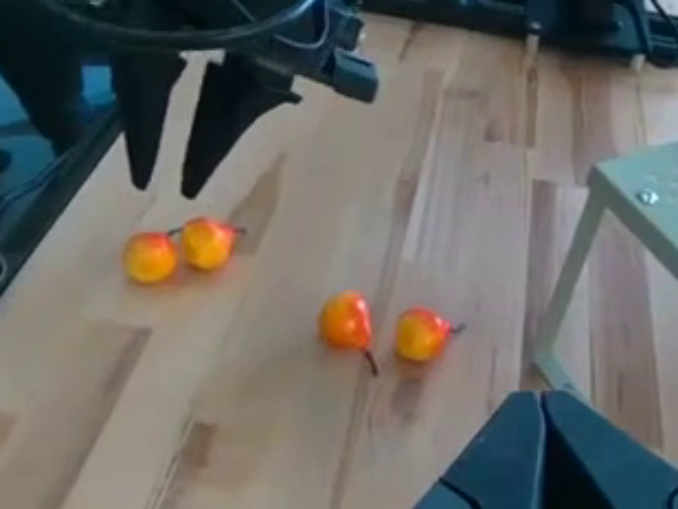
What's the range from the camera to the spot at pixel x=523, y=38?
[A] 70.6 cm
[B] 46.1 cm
A

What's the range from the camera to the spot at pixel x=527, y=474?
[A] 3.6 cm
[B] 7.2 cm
B

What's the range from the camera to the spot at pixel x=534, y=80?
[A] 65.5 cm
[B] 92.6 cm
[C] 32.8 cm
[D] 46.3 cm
A

